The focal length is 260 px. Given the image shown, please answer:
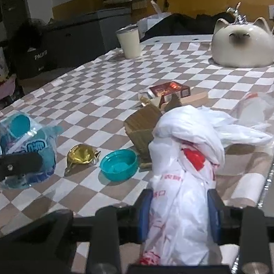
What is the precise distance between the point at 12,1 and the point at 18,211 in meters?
2.456

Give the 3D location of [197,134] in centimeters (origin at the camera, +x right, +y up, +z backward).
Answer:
(3.4, 0.1, -14.5)

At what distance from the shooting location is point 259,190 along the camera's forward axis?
0.818 ft

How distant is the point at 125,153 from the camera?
0.364m

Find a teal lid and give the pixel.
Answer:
(119, 163)

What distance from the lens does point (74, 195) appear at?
0.331m

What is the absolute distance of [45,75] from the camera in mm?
2052

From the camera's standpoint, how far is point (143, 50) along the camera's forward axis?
36.69 inches

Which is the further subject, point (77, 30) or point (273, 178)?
point (77, 30)

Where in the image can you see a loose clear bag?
(256,107)

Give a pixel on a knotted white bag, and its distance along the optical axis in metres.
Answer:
(184, 168), 0.137 metres

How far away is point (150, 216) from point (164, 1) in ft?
6.078

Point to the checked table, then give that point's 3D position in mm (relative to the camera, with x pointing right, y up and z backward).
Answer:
[71,84], at (-207, 159, -785)

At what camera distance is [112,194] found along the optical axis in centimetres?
31.7

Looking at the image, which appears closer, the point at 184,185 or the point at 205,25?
the point at 184,185

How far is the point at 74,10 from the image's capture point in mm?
2194

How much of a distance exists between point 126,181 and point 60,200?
0.306 ft

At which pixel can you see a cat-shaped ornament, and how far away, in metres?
(244, 46), 0.570 metres

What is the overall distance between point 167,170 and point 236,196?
0.491 feet

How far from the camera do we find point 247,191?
0.825ft

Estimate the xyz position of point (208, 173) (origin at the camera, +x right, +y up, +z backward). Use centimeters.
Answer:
(3.9, -2.0, -13.9)

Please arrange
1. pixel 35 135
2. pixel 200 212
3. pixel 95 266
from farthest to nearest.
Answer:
pixel 35 135 > pixel 200 212 > pixel 95 266

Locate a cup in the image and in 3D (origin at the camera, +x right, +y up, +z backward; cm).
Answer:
(129,41), at (-3.2, 32.7, -86.2)
